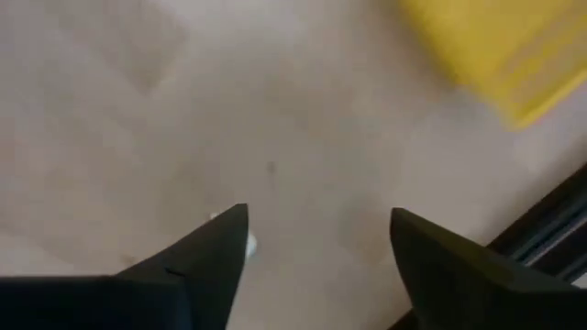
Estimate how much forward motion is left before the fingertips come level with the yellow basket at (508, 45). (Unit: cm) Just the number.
11.8
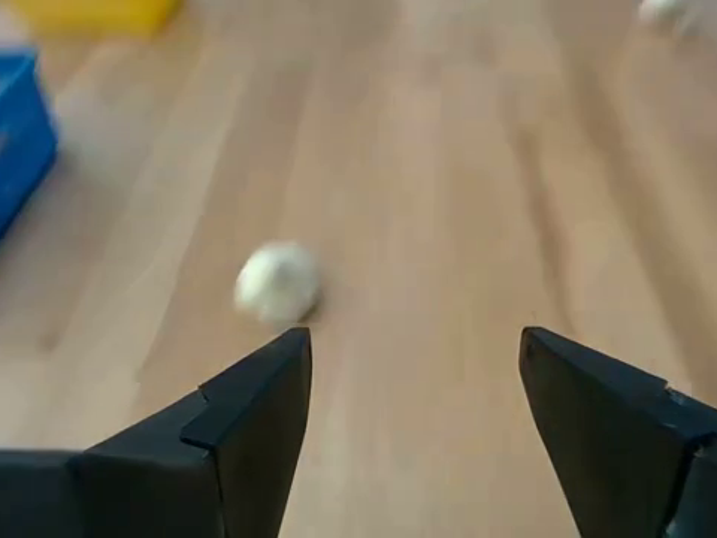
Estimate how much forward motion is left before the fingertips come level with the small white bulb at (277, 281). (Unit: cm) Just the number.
10.8
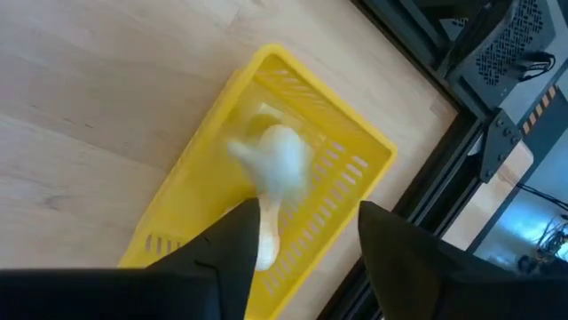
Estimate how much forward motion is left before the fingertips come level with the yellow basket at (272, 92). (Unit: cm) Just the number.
9.6
